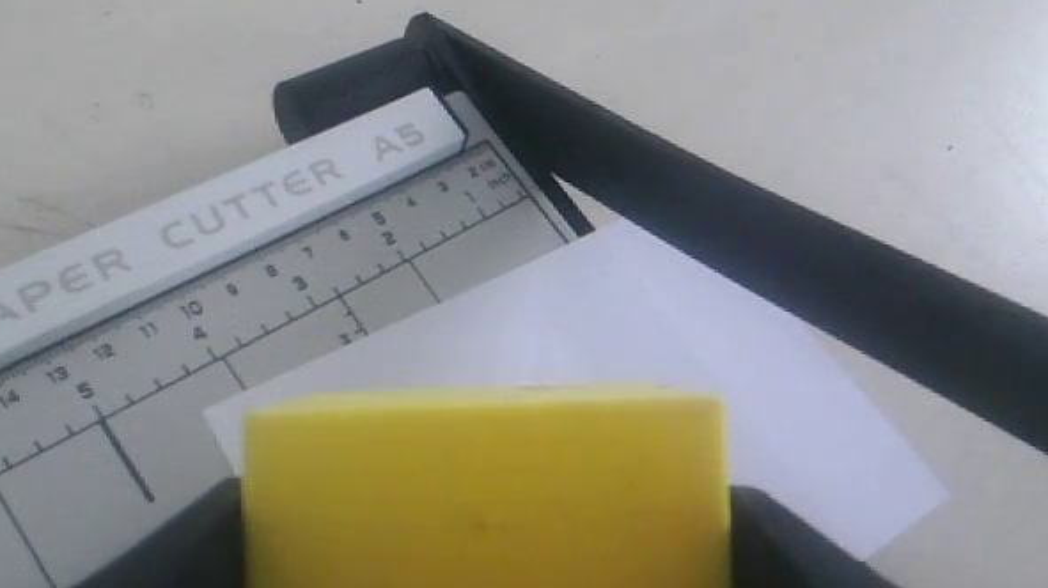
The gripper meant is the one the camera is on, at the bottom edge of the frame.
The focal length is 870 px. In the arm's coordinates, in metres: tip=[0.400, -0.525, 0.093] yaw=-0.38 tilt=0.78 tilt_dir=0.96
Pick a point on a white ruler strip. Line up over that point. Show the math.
White ruler strip: at (32, 303)
Going straight down, the gripper lands at: (520, 584)
Offset right in the picture ≈ -0.089 m
Offset up in the picture ≈ 0.064 m
Picture right, in the arm's axes = (cos(yaw), sin(yaw)) = (cos(-0.38), sin(-0.38)) = (0.929, -0.371)
Picture up, in the arm's axes = (-sin(yaw), cos(yaw)) = (0.371, 0.929)
Move = offset right × picture right + offset up × picture up = -0.089 × (0.929, -0.371) + 0.064 × (0.371, 0.929) = (-0.059, 0.092) m
Goal = tip + move = (0.400, -0.525) + (-0.059, 0.092) = (0.341, -0.433) m
Distance to move = √((-0.059)² + 0.092²) = 0.109 m
Lined up before the move (within 0.02 m)? 0.109 ≥ 0.02, so no
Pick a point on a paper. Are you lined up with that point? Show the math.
Paper: at (614, 307)
Going straight down, the gripper lands at: (520, 584)
Offset right in the picture ≈ 0.043 m
Offset up in the picture ≈ 0.082 m
Picture right, in the arm's axes = (cos(yaw), sin(yaw)) = (cos(-0.38), sin(-0.38)) = (0.929, -0.371)
Picture up, in the arm's axes = (-sin(yaw), cos(yaw)) = (0.371, 0.929)
Move = offset right × picture right + offset up × picture up = 0.043 × (0.929, -0.371) + 0.082 × (0.371, 0.929) = (0.070, 0.060) m
Goal = tip + move = (0.400, -0.525) + (0.070, 0.060) = (0.470, -0.465) m
Distance to move = √(0.070² + 0.060²) = 0.092 m
Lined up (within 0.02 m)? 0.092 ≥ 0.02, so no
